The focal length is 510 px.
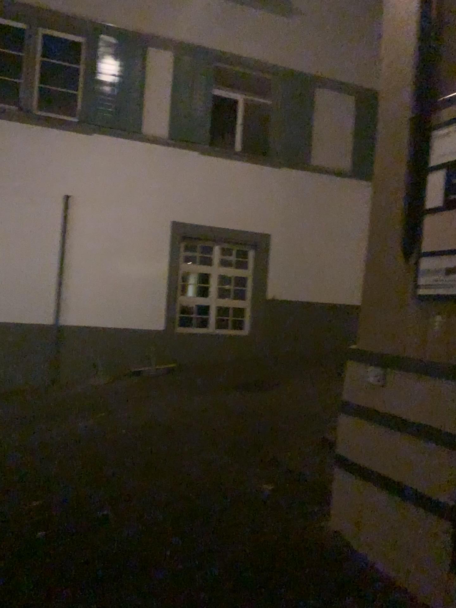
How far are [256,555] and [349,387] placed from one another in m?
1.18

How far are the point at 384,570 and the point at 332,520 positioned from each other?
50cm

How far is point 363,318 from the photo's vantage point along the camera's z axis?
10.8ft

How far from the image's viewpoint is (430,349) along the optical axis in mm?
2779

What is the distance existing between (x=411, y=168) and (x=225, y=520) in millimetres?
2569

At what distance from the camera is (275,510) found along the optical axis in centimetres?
356

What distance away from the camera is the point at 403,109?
3.15m

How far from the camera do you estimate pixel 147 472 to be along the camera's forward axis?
428cm

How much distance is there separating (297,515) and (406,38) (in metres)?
3.21

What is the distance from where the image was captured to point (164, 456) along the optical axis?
4645 mm

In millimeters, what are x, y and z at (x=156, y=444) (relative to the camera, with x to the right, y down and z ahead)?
(-685, 1430, 4938)

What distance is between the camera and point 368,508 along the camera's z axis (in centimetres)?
303

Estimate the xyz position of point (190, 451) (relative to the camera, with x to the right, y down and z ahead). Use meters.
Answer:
(-0.35, 1.44, 4.74)

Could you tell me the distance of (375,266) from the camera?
3230 millimetres

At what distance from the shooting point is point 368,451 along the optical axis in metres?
3.10

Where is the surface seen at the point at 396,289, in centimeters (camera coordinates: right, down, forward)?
(102, -5, 306)
